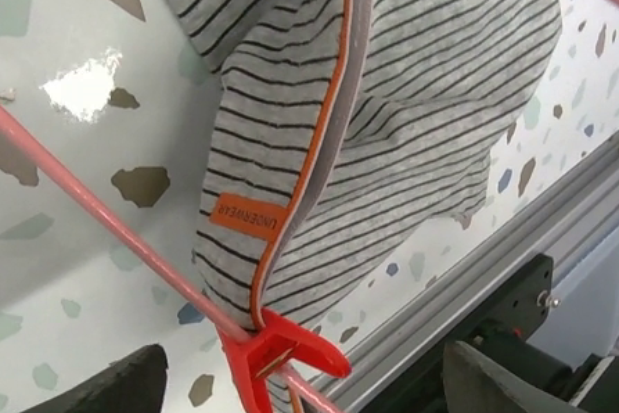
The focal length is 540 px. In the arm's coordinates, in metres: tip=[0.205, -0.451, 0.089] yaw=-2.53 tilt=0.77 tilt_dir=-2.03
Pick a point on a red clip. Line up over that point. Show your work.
Red clip: at (279, 361)
Where the gripper would land: (264, 318)
Error right in the image ≈ 0.000 m
Error up in the image ≈ -0.014 m
Image right, in the arm's axes = (cos(yaw), sin(yaw)) = (cos(-2.53), sin(-2.53)) = (-0.819, -0.574)
Image up, in the arm's axes = (-sin(yaw), cos(yaw)) = (0.574, -0.819)
Move = error right · image right + error up · image up = 0.000 · (-0.819, -0.574) + (-0.014) · (0.574, -0.819) = (-0.008, 0.011) m
Target = tip + move = (0.205, -0.451) + (-0.008, 0.011) = (0.197, -0.440) m
Length of the move = √((-0.008)² + 0.011²) = 0.014 m
Lined up before the move (within 0.02 m)? 0.014 < 0.02, so yes
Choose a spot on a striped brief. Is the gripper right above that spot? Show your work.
Striped brief: at (411, 49)
Where the gripper would land: (264, 318)
Error right in the image ≈ 0.100 m
Error up in the image ≈ 0.064 m
Image right, in the arm's axes = (cos(yaw), sin(yaw)) = (cos(-2.53), sin(-2.53)) = (-0.819, -0.574)
Image up, in the arm's axes = (-sin(yaw), cos(yaw)) = (0.574, -0.819)
Move = error right · image right + error up · image up = 0.100 · (-0.819, -0.574) + 0.064 · (0.574, -0.819) = (-0.045, -0.110) m
Target = tip + move = (0.205, -0.451) + (-0.045, -0.110) = (0.160, -0.561) m
Length of the move = √((-0.045)² + (-0.110)²) = 0.119 m
Lined up (within 0.02 m)? 0.119 ≥ 0.02, so no
